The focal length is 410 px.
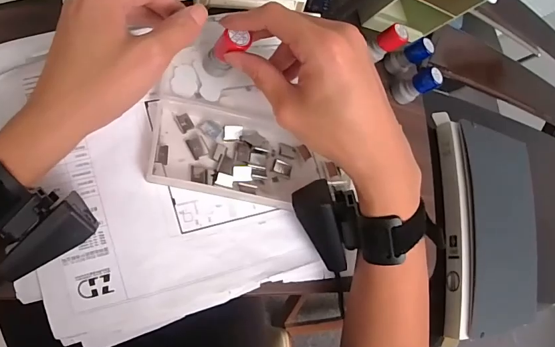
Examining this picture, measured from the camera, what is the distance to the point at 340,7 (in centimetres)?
40.5

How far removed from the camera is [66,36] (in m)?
0.204

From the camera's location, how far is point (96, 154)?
27.7 cm

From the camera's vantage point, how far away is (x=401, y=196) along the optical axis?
0.859ft

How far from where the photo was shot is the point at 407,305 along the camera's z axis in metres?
0.299

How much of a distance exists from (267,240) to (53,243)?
16.2 cm

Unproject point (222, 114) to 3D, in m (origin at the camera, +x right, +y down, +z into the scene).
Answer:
(-0.042, -0.047, 0.326)

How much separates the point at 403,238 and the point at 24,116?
0.246 m

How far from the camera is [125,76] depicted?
8.09 inches

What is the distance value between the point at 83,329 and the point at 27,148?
13.8cm

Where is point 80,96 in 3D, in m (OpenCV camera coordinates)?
(-0.100, -0.044, 0.197)

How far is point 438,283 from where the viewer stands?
58.8cm

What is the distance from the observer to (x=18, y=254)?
0.215 meters

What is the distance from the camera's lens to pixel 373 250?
0.910ft

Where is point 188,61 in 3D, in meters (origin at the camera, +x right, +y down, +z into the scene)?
(-0.067, -0.092, 0.322)
